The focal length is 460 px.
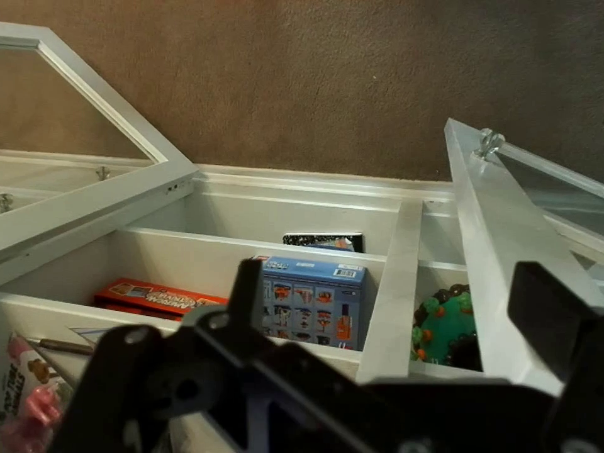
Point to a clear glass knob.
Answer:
[489,144]

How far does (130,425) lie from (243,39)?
44.47 inches

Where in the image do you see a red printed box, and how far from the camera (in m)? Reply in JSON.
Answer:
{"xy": [159, 297], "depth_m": 0.827}

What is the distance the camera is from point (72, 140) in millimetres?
1313

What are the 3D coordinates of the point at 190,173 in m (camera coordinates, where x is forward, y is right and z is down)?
(1.089, -0.264, -0.124)

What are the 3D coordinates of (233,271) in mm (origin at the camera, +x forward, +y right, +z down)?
(821, -122, 80)

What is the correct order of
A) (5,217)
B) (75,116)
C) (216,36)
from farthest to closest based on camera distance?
(75,116) > (216,36) > (5,217)

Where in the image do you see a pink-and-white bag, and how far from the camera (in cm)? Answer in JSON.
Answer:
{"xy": [33, 397], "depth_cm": 57.2}

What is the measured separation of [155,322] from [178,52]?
840 mm

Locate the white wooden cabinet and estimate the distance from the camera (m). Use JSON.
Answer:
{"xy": [282, 211], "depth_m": 1.095}

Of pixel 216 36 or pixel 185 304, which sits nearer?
pixel 185 304

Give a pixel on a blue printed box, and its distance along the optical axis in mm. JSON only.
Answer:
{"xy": [313, 298], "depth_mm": 726}

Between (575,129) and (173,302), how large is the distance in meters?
0.892

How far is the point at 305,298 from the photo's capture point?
72.9 cm

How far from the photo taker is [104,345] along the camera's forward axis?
104mm

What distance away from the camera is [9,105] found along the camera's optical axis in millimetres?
1330

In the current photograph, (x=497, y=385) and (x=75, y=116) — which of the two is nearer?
(x=497, y=385)

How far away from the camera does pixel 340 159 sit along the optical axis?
112.5 cm

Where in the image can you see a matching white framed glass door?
[50,216]

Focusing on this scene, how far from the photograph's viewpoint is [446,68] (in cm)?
101.0

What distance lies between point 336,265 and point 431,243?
354 mm

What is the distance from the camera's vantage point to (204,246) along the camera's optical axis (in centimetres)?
82.2

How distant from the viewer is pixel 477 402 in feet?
0.298
